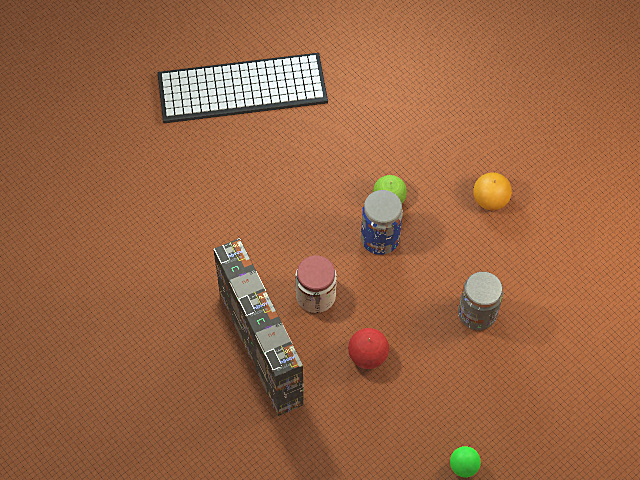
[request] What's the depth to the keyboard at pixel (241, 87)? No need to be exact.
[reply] It's roughly 284 centimeters from the lens.
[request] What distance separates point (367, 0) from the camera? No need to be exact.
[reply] Looks like 298 centimeters.
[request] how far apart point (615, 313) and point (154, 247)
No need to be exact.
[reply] Approximately 94 centimeters.
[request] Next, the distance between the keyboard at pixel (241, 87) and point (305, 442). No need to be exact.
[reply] Close to 81 centimeters.
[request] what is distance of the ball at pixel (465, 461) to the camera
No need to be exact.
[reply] The ball at pixel (465, 461) sits about 240 centimeters away.
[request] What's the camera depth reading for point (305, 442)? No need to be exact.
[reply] The camera is 248 centimeters from point (305, 442).
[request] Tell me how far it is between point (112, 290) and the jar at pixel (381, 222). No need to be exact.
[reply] It's about 56 centimeters.
